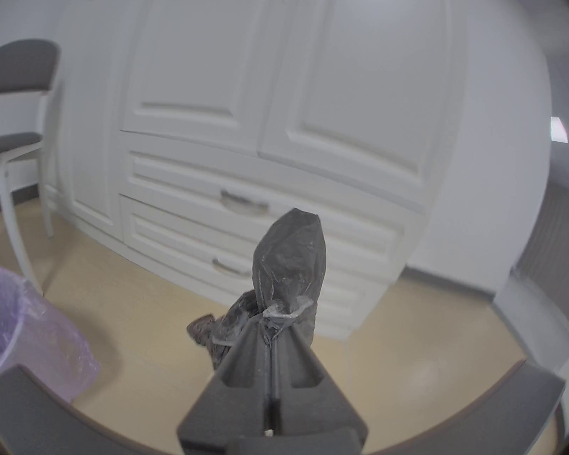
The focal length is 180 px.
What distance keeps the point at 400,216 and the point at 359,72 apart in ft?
0.99

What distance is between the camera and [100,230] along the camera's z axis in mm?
487

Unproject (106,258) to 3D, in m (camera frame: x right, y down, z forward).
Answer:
(-0.641, 0.121, 0.480)

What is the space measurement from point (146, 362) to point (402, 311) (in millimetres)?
1001

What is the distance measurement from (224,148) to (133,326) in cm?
50.3

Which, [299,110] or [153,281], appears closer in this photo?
[299,110]

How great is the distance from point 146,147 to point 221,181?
0.23 metres

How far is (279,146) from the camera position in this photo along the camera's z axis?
342mm

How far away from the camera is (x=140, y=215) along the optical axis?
434 mm

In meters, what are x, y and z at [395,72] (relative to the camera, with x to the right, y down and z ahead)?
(0.226, -0.300, 0.261)

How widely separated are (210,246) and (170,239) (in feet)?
0.42

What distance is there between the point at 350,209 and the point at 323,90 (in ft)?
0.79

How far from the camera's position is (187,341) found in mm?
387

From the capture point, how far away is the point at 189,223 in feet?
1.39

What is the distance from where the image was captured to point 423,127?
0.30m

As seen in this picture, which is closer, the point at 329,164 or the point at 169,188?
the point at 329,164

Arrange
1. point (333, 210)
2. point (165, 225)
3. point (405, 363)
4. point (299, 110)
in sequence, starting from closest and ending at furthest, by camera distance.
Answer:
point (299, 110), point (333, 210), point (165, 225), point (405, 363)

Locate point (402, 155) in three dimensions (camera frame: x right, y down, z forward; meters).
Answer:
(0.242, -0.142, 0.324)

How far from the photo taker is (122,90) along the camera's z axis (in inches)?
11.71

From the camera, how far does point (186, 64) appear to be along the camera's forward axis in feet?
0.92

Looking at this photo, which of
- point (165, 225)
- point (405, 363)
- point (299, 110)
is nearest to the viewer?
point (299, 110)

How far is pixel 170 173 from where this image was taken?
0.38 m

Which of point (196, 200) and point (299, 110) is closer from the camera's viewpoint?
point (299, 110)
